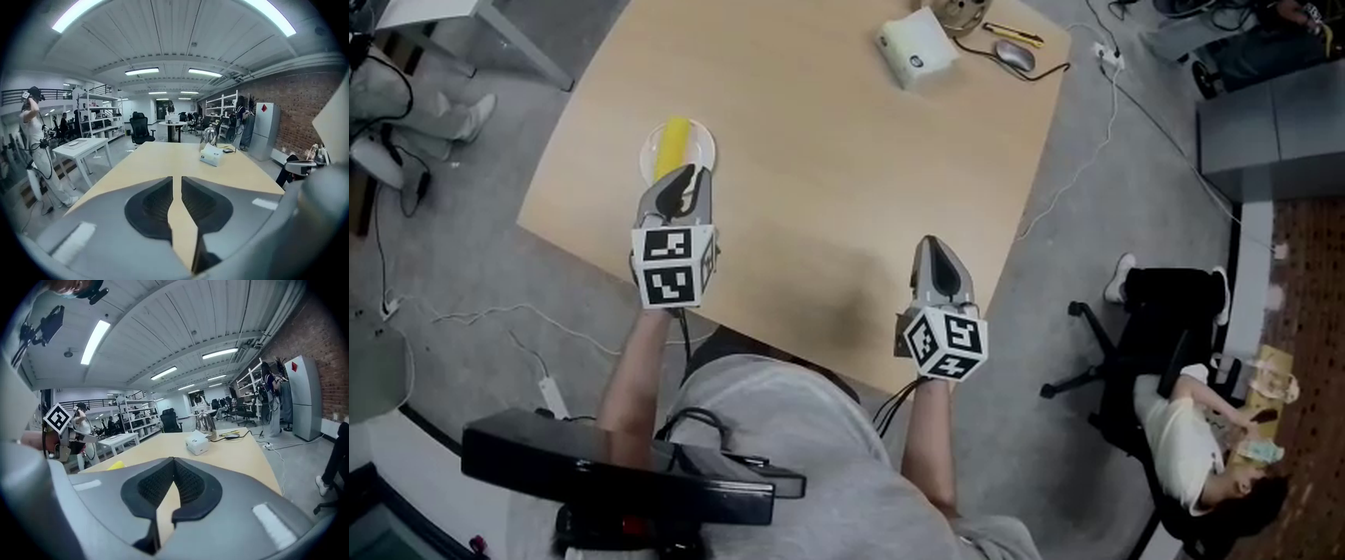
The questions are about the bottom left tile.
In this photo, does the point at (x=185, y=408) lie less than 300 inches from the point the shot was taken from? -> yes
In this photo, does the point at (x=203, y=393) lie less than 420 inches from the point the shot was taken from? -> yes
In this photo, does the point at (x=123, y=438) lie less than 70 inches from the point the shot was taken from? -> yes
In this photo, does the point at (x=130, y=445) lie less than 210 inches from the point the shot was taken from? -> yes
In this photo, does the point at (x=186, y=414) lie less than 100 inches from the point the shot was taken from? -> no
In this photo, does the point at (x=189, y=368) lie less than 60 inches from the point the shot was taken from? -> no
